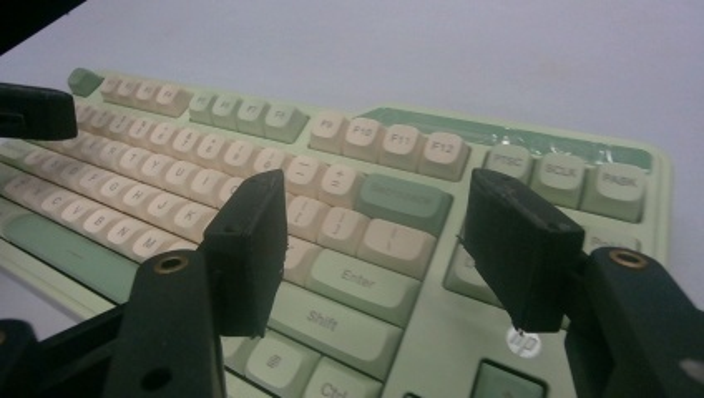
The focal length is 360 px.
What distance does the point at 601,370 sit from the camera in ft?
0.211

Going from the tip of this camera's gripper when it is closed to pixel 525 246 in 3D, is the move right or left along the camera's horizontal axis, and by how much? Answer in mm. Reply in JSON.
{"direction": "right", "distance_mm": 28}

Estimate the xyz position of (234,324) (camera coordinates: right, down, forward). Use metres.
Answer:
(-0.025, 0.027, 0.077)

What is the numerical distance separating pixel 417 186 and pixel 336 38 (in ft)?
0.652

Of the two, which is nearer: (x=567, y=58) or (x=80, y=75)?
(x=567, y=58)

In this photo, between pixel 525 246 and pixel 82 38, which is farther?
pixel 82 38

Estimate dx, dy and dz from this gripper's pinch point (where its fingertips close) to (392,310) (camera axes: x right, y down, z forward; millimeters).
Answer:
(5, 32, 12)

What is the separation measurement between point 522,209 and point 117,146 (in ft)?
0.715

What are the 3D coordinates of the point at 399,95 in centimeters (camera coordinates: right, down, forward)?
(3.2, -6.9, 23.9)

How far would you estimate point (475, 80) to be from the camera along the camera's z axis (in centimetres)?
23.3

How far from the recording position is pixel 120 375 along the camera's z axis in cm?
4.7

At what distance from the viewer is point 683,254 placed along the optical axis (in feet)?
0.480

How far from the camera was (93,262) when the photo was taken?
164mm

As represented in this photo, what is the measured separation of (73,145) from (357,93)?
180 mm

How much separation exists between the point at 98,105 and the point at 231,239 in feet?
0.790

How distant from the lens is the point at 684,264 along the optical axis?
144mm

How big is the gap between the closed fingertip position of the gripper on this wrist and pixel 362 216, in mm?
36

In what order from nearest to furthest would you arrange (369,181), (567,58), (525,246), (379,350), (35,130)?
(525,246)
(379,350)
(369,181)
(35,130)
(567,58)

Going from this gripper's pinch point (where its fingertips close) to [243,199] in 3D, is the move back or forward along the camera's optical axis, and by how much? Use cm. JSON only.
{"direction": "back", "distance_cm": 2.7}

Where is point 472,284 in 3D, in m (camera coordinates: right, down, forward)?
(0.042, 0.029, 0.124)

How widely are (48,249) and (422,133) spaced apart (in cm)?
18.8

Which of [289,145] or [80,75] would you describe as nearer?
[289,145]

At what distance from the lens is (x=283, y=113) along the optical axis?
18.5cm

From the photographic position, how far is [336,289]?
133mm

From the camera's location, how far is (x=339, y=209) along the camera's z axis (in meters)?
0.151

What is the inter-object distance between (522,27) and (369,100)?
0.407 feet

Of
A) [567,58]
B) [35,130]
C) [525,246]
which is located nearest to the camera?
[525,246]
